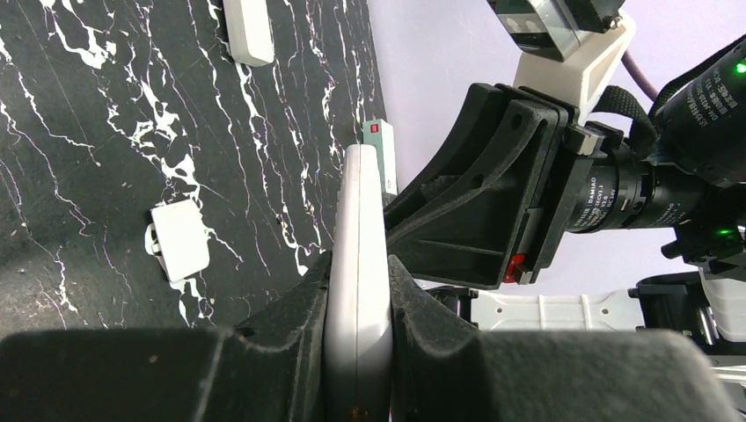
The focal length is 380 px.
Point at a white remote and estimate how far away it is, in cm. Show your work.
Pixel: (247, 18)
Endpoints: (227, 35), (269, 29)
Span in the image = sqrt((269 - 227)^2 + (35 - 29)^2) = 42 px
True span ≈ 3.7 cm
Distance = focal length * true span / span in the image = 380 * 3.7 / 42 = 33.5 cm
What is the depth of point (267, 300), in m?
0.338
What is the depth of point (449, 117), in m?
0.733
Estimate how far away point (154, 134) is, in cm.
24.1
